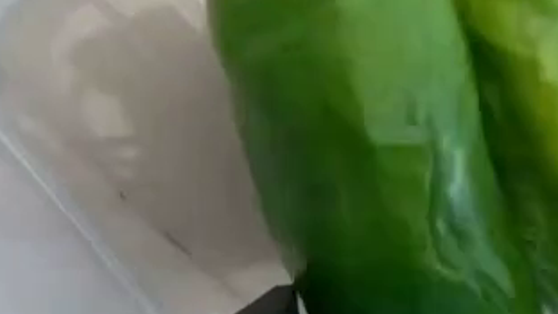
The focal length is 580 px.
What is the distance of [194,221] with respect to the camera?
137 mm

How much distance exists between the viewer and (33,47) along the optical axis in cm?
13.0

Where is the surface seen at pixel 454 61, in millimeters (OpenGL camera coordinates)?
(27, 15, -88)

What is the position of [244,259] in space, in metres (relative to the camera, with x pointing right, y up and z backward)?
(-0.007, -0.024, -0.138)

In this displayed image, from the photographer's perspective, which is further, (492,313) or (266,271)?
(266,271)

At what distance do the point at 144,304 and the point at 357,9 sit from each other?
0.289ft

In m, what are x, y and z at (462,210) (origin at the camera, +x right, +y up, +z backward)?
(0.029, -0.008, -0.088)

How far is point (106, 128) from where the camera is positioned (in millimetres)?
133

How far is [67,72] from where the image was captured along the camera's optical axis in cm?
13.1

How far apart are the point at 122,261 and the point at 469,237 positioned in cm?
8.2

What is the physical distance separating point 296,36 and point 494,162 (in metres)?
0.040

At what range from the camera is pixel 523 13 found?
8.9 centimetres

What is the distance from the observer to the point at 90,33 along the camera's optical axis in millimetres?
130

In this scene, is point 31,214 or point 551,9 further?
point 31,214

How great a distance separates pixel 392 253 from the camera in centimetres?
8.8

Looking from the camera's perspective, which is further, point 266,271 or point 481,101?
point 266,271

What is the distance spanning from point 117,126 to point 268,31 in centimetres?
5.6

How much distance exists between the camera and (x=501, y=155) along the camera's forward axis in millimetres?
97

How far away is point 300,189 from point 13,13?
0.073m

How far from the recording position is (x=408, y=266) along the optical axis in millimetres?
88
